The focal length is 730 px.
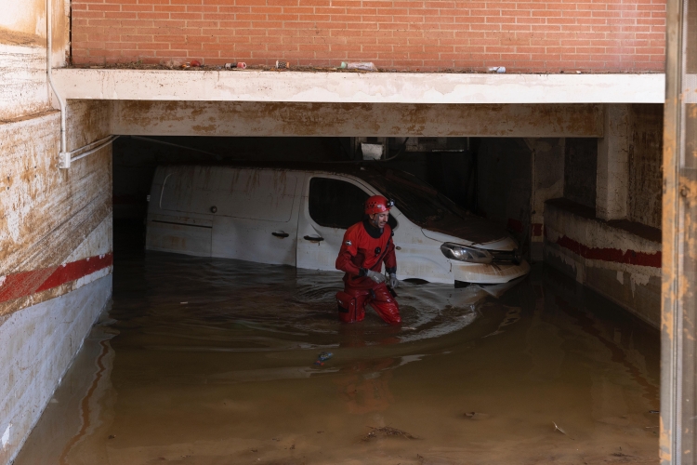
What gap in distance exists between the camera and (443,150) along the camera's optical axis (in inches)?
540

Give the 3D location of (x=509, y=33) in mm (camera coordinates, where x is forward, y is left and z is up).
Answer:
(6969, -1530, 1883)

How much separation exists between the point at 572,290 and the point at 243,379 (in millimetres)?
5297

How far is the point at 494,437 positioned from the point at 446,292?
166 inches

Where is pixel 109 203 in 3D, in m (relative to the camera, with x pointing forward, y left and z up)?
(9.09, 2.96, 0.36)

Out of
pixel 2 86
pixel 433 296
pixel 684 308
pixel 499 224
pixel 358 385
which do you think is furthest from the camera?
pixel 499 224

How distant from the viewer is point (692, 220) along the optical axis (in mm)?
2588

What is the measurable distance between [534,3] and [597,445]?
13.3 feet

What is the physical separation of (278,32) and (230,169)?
467cm

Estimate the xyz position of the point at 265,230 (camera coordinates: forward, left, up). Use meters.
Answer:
(10.92, 1.24, 0.03)

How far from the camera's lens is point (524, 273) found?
410 inches

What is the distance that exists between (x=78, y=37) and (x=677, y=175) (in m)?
5.67

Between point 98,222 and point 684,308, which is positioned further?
point 98,222

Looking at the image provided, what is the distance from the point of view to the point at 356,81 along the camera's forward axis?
6508 mm

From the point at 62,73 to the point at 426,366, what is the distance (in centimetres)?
420

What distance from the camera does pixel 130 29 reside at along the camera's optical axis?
22.0 ft

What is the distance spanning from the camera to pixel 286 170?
1079cm

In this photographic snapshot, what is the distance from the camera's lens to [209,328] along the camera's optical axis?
823cm

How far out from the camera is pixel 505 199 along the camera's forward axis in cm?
1291

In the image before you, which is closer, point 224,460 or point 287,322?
point 224,460

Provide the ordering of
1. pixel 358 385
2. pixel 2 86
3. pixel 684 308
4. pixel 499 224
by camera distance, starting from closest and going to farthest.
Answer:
1. pixel 684 308
2. pixel 2 86
3. pixel 358 385
4. pixel 499 224

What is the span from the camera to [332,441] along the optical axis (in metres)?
5.43
